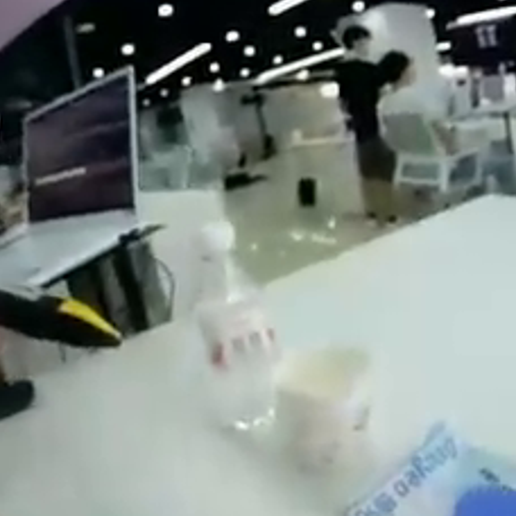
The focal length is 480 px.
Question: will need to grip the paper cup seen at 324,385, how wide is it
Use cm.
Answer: It measures about 6.4 cm.

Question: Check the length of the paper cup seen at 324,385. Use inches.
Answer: My estimate is 3.5 in.

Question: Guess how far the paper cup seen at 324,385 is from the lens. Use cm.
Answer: It's 30.9 cm away.

